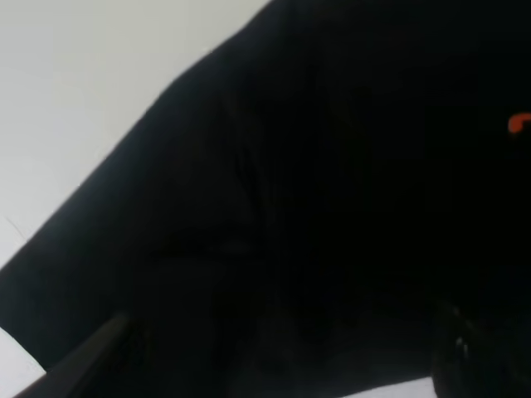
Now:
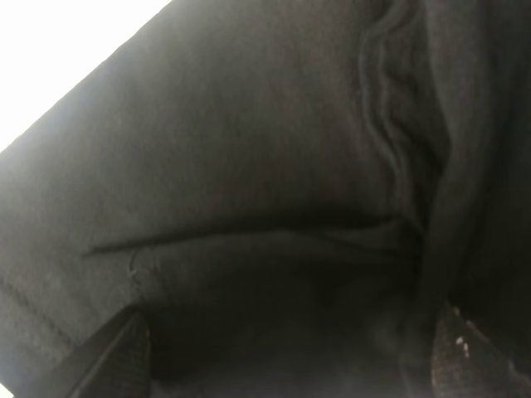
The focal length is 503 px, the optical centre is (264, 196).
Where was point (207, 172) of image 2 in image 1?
[148, 227]
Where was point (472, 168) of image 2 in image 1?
[292, 208]
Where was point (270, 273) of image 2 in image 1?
[188, 285]
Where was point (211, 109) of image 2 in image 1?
[149, 191]
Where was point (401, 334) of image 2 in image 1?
[273, 319]
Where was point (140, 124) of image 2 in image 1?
[111, 204]
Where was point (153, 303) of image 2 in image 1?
[122, 311]
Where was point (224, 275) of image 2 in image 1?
[162, 289]
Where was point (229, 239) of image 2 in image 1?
[163, 266]
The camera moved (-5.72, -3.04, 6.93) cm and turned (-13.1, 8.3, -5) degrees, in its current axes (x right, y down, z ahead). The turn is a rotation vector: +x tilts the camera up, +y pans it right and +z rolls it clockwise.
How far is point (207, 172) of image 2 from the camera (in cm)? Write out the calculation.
Same point in image 1: (148, 227)
Lens distortion: small
Without the rotation = (148, 227) rotated by (13.1, -8.3, 5) degrees = (68, 96)
Shift in x = 68 - 207 = -139 px
Pixels from centre = 68 - 264 = -196 px
Depth = (focal length × move right - pixels from centre × move ahead) / shift = (503 × (-5.72) - (-196) × 6.93) / (-139) = (-2877.16 - (-1358.28)) / (-139) = -1518.88 / (-139) = 10.9 cm
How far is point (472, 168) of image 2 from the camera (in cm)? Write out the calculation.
Same point in image 1: (292, 208)
Lens distortion: small
Without the rotation = (292, 208) rotated by (13.1, -8.3, 5) degrees = (223, 91)
Shift in x = 223 - 472 = -249 px
Pixels from centre = 223 - 264 = -41 px
Depth = (focal length × move right - pixels from centre × move ahead) / shift = (503 × (-5.72) - (-41) × 6.93) / (-249) = (-2877.16 - (-284.13)) / (-249) = -2593.03 / (-249) = 10.4 cm
